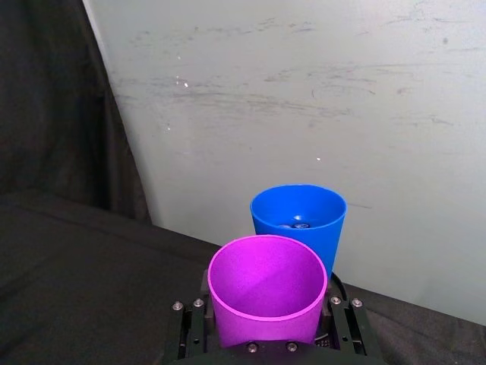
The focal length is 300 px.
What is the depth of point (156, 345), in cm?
30.8
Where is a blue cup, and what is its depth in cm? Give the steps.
Position in the image: (306, 213)
Endpoints: (260, 192), (338, 237)
Span in the image = sqrt((338 - 260)^2 + (237 - 192)^2) = 90 px
Real span: about 6.4 cm
Depth = focal length * real span / span in the image = 300 * 6.4 / 90 = 21.3 cm
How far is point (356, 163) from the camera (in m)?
0.560
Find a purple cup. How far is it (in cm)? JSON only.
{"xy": [267, 280], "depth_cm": 16.0}
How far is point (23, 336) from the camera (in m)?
0.332
